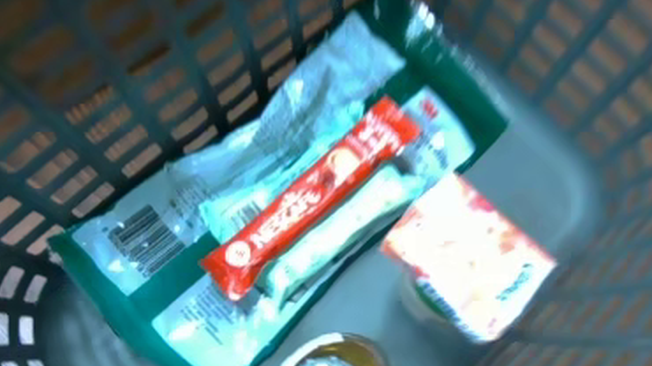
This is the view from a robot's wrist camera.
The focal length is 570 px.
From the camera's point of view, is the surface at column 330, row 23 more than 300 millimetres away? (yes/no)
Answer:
yes
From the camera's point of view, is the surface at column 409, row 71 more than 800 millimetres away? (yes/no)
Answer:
no
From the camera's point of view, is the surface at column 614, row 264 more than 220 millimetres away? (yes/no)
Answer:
yes
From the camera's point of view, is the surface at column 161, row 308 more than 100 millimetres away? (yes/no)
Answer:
yes
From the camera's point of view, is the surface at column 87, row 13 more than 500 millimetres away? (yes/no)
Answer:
no
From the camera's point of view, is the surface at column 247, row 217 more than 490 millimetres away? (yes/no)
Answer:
no
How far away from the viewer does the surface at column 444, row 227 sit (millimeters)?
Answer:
275
